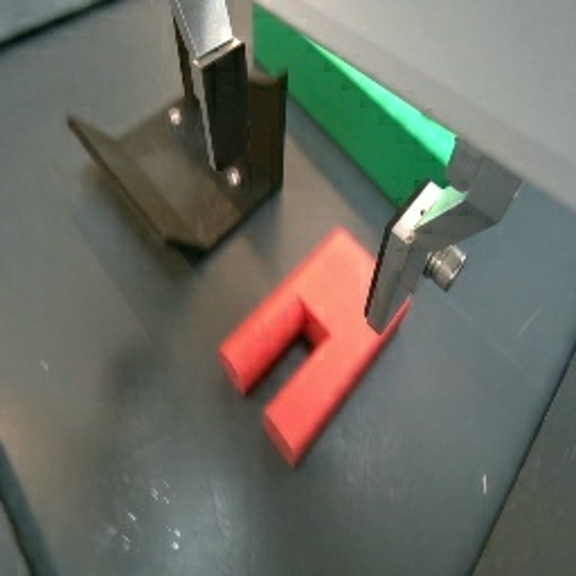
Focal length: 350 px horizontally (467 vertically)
Please identify which of the point at (541, 325) and the point at (46, 471) is nearest the camera.
a) the point at (541, 325) b) the point at (46, 471)
b

depth of the point at (77, 185)
a) 139 mm b) 272 mm c) 533 mm
b

How much distance separates the camera from the point at (16, 246)?
a) 124 mm b) 245 mm
b

Which is nearer to the camera, would you say: the point at (163, 266) or the point at (358, 536)?
a) the point at (163, 266) b) the point at (358, 536)
b

Estimate depth: the point at (266, 505).
a) 1934 mm b) 880 mm c) 182 mm d) 400 mm
c

